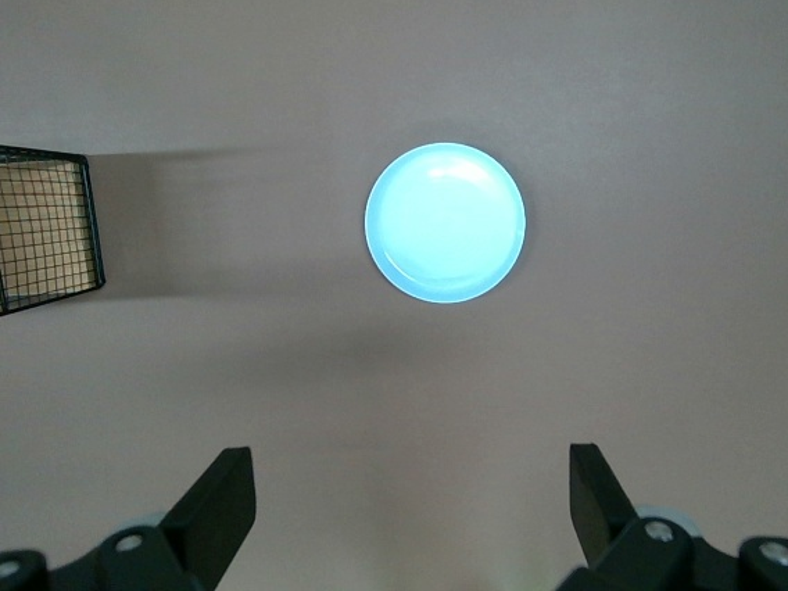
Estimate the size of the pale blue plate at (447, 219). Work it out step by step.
True span: about 18.4 cm
Edge pixels: (388, 166), (501, 279)
Span in pixels = sqrt((501 - 388)^2 + (279 - 166)^2) = 160 px
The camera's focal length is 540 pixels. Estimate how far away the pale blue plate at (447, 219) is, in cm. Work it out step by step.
Depth = focal length * true span / span in pixels = 540 * 18.4 / 160 = 62.1 cm
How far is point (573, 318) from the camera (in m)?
0.65
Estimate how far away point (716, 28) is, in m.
0.60
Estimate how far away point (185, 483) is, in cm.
68.1
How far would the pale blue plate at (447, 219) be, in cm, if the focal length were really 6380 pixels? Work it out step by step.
Depth = focal length * true span / span in pixels = 6380 * 18.4 / 160 = 733.7 cm
